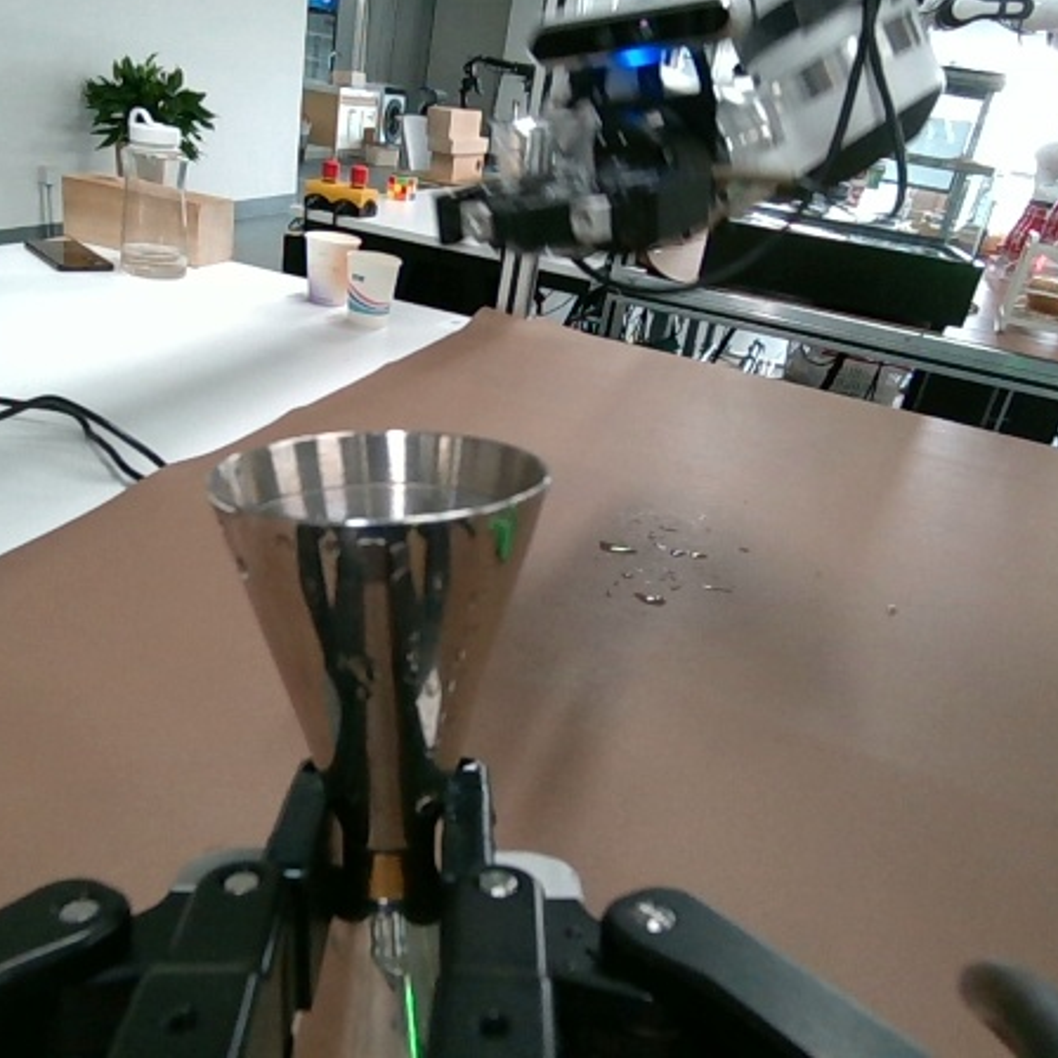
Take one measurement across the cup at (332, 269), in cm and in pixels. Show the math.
Real size ≈ 9.5 cm
Endpoints: (332, 232), (332, 305)
Size in pixels = 305 - 232 = 73 px
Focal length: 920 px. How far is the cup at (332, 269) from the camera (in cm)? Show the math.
Distance = focal length · real size / size in pixels = 920 · 9.5 / 73 = 119.7 cm
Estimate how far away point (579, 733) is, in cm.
47.1
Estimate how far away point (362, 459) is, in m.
0.155
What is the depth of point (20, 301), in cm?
106.2
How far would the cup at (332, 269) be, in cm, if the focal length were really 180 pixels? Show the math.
Distance = focal length · real size / size in pixels = 180 · 9.5 / 73 = 23.4 cm
